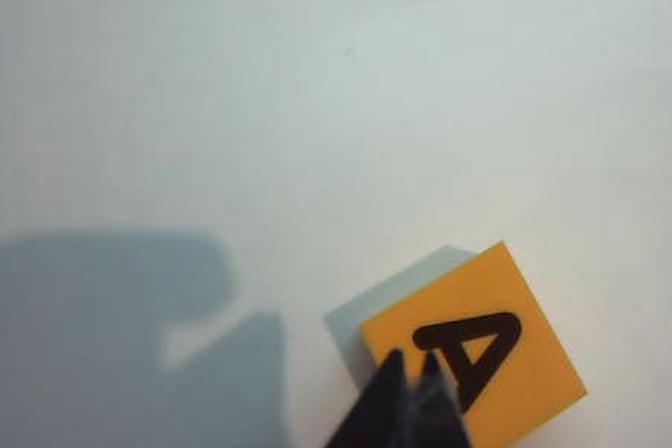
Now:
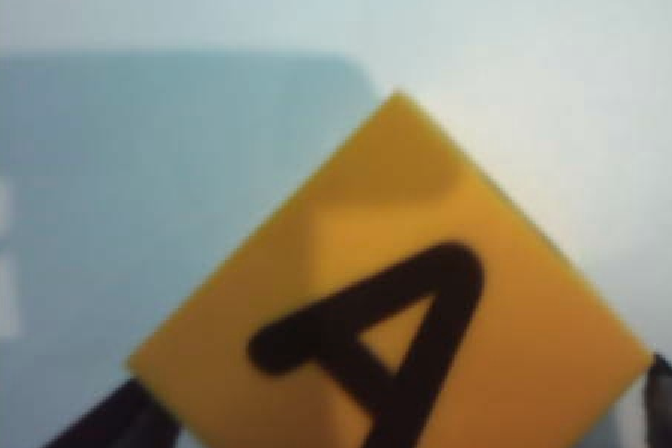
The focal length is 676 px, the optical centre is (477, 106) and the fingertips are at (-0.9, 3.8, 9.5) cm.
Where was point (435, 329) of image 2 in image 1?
[495, 349]
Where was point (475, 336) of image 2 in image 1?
[513, 358]
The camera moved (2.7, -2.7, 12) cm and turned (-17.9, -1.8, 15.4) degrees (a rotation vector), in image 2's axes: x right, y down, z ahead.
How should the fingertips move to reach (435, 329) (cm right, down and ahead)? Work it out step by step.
Same point in image 1: (495, 349)
Lens distortion: small
Without the rotation = (495, 349) rotated by (17.9, 1.8, -15.4) degrees = (548, 115)
Parallax in y = 115 - 329 = -214 px
Pixels from centre = 115 - 106 = 9 px
Depth = (focal length * move down - pixels from centre * move ahead) / parallax = (676 * (-2.7) - 9 * 12) / (-214) = (-1825.2 - 108) / (-214) = -1933.2 / (-214) = 9.0 cm
Right of the camera = (x - centre x) * depth / focal length = (435 - 477) * 9.0 / 676 = -0.6 cm
Down from the camera = (y - centre y) * depth / focal length = (329 - 106) * 9.0 / 676 = 3.0 cm
From the fingertips = (right, down, depth) - fingertips = (-0.6, 3.0, 9.0) - (-0.9, 3.8, 9.5) = (0.3, -0.8, -0.5) cm
If I closed now, would that point be between the fingertips? yes
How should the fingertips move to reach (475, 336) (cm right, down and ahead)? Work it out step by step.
Same point in image 1: (513, 358)
Lens distortion: small
Without the rotation = (513, 358) rotated by (17.9, 1.8, -15.4) degrees = (566, 119)
Parallax in y = 119 - 336 = -217 px
Pixels from centre = 119 - 106 = 13 px
Depth = (focal length * move down - pixels from centre * move ahead) / parallax = (676 * (-2.7) - 13 * 12) / (-217) = (-1825.2 - 156) / (-217) = -1981.2 / (-217) = 9.1 cm
Right of the camera = (x - centre x) * depth / focal length = (475 - 477) * 9.1 / 676 = 0.0 cm
Down from the camera = (y - centre y) * depth / focal length = (336 - 106) * 9.1 / 676 = 3.1 cm
From the fingertips = (right, down, depth) - fingertips = (0.0, 3.1, 9.1) - (-0.9, 3.8, 9.5) = (0.9, -0.7, -0.4) cm
If I closed now, would that point be between the fingertips? yes
